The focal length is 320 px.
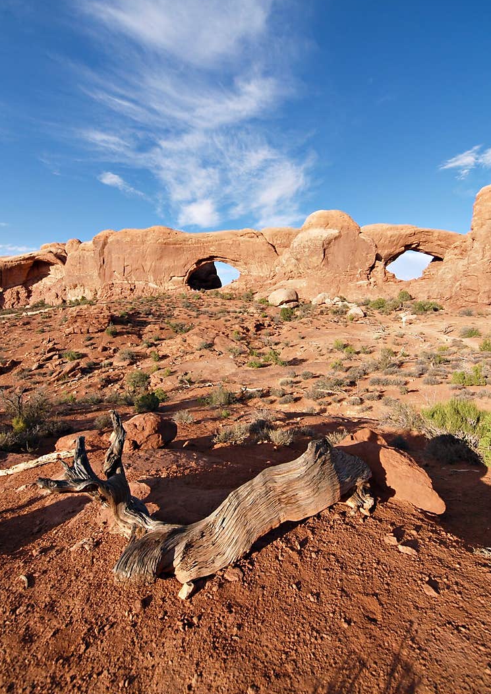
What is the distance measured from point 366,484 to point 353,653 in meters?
1.80

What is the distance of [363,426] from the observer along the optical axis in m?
7.19

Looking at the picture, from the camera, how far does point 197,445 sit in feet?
20.7

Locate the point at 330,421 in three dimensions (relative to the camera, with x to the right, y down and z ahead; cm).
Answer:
(196, 169, 740)

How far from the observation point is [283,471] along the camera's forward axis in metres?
3.23

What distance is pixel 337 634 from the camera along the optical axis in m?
2.25

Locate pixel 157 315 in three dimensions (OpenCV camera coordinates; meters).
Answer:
(-5.93, -2.19, 21.38)

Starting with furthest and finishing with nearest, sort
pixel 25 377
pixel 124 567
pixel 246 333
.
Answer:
pixel 246 333 > pixel 25 377 > pixel 124 567

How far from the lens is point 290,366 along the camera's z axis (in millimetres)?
13879

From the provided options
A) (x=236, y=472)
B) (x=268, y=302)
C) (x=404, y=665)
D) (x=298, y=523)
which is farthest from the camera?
(x=268, y=302)

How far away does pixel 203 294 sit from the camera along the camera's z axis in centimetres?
2701

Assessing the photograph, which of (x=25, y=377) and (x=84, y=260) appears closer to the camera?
(x=25, y=377)

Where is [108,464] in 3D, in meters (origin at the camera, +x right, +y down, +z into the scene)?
(-1.46, 1.24, 3.44)

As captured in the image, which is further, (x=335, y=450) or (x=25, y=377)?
(x=25, y=377)

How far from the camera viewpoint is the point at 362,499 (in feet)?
11.7

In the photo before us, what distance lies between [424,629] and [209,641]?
58.0 inches

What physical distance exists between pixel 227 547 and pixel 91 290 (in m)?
30.1

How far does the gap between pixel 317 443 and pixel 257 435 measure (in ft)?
10.2

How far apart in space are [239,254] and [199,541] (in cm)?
2673

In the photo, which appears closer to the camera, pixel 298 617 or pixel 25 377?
pixel 298 617

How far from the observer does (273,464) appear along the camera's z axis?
5.28 meters

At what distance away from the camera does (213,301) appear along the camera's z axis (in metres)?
25.4

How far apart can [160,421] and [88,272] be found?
27056mm
